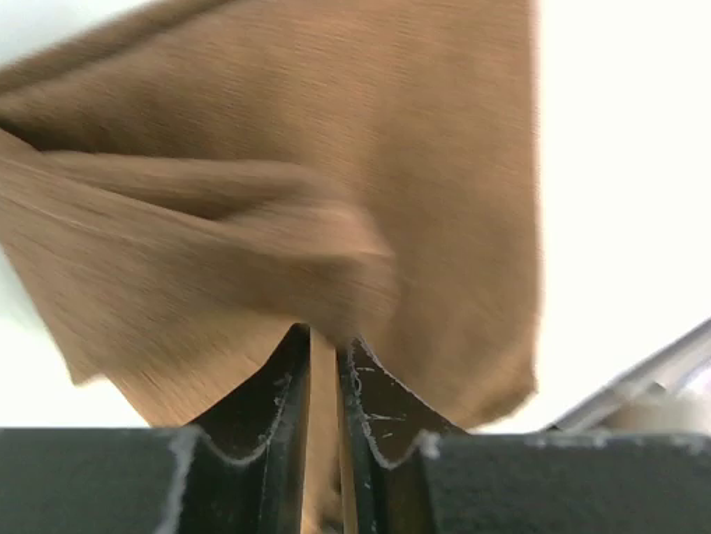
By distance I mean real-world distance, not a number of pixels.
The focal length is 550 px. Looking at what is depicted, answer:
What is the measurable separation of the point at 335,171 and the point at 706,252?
16.77 inches

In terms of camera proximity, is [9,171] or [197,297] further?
[197,297]

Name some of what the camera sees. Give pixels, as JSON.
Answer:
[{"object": "cloth", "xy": [281, 196]}]

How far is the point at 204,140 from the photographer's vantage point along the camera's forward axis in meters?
0.127

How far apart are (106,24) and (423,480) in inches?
4.35

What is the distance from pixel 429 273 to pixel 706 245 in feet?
1.173

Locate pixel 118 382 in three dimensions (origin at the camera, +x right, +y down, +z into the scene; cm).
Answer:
(-6.4, 3.1, 14.2)

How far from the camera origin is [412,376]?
0.788 feet

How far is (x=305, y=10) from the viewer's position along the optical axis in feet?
0.413

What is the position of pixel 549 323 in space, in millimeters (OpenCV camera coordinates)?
(114, 33, 327)

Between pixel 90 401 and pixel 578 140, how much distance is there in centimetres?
22.2

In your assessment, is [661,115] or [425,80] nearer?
[425,80]

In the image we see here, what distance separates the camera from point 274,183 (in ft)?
0.439

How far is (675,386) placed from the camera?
2.109ft

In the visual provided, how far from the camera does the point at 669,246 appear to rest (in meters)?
0.398

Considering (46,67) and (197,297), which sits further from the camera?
(197,297)

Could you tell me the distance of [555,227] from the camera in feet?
0.893

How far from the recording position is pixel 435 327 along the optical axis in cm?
22.6
